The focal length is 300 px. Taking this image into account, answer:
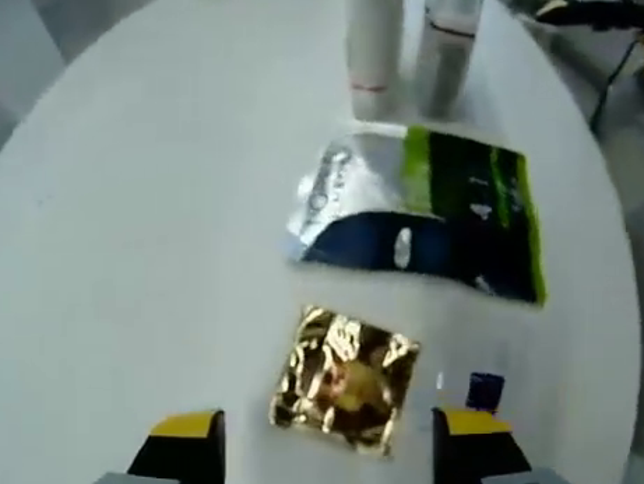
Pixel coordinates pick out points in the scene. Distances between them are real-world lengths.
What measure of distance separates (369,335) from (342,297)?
0.079ft

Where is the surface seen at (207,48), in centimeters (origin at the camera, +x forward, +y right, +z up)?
(31.2, -14.7, 26.4)

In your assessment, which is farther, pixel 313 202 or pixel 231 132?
pixel 231 132

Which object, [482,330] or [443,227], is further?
[443,227]

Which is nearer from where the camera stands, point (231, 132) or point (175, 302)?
point (175, 302)

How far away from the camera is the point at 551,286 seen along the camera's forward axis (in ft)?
0.478

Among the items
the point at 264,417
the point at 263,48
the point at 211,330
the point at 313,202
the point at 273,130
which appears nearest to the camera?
the point at 264,417

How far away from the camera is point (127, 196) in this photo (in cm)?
20.2

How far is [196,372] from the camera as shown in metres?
0.140

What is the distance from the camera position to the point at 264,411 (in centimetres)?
12.9

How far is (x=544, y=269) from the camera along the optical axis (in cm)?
15.1

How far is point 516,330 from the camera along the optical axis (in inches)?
5.36

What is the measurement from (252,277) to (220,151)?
4.26 inches

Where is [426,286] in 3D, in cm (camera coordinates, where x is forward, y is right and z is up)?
(15.2, 5.7, -2.3)

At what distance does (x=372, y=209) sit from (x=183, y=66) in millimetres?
312

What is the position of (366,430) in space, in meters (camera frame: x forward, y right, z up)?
(0.122, 0.022, -0.090)

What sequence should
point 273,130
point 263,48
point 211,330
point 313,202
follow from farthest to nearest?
point 263,48
point 273,130
point 313,202
point 211,330

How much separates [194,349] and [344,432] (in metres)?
0.092

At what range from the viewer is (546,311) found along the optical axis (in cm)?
13.9

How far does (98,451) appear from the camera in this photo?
0.380ft

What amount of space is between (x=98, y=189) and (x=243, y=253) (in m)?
0.175

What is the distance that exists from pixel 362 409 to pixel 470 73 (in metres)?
0.317

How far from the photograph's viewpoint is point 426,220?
0.542 ft
